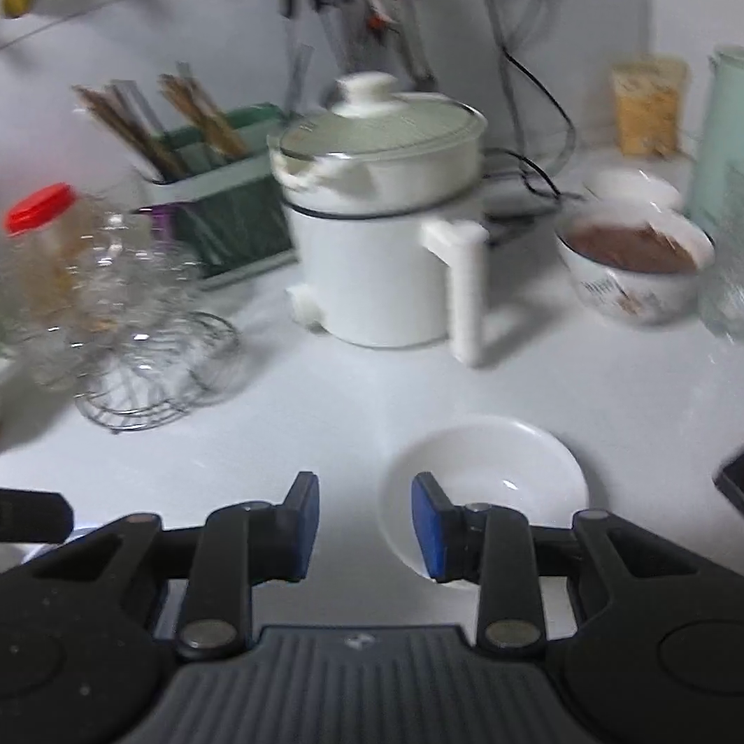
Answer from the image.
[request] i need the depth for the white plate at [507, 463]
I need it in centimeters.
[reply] 31
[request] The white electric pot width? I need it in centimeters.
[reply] 15
